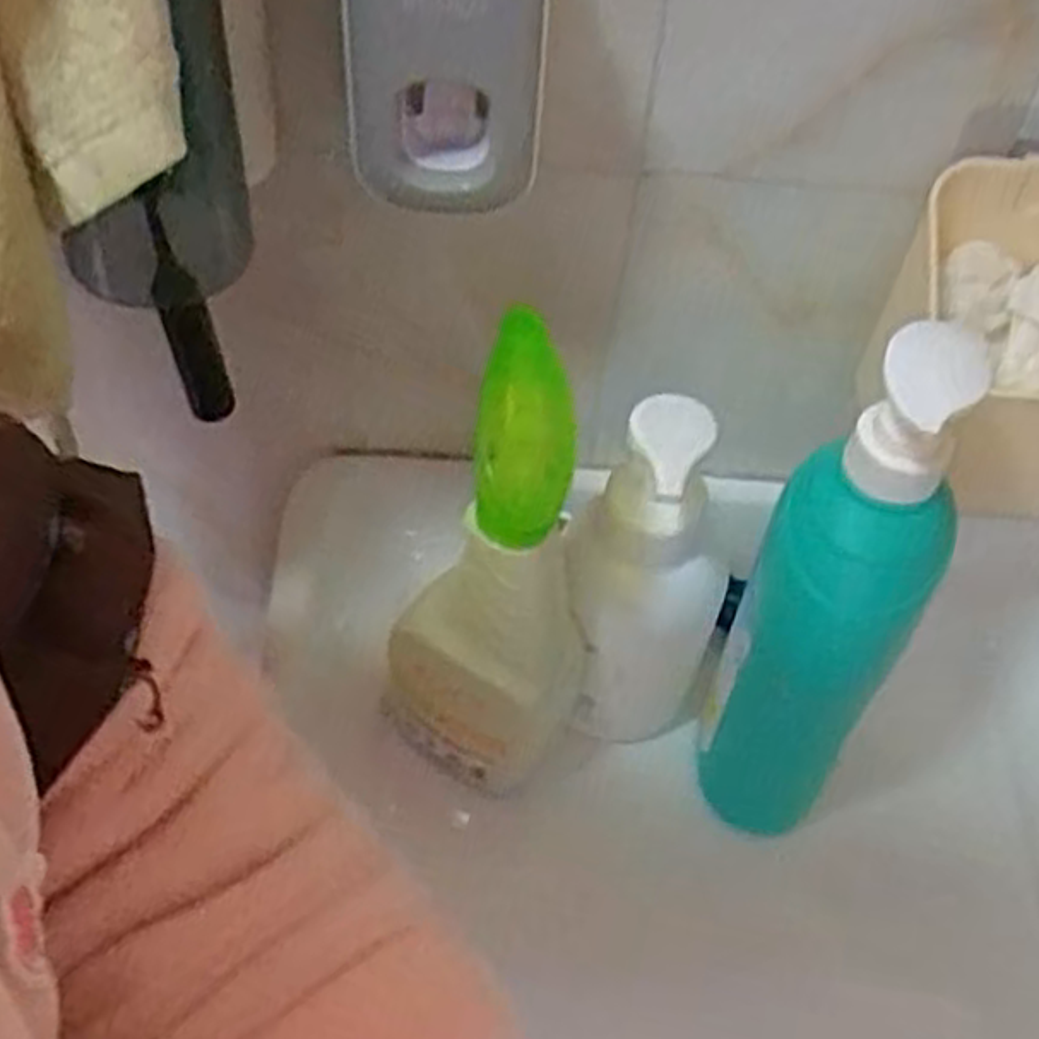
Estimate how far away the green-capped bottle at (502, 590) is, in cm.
50.7
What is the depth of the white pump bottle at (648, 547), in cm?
53.6
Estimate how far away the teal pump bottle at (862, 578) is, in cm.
48.8
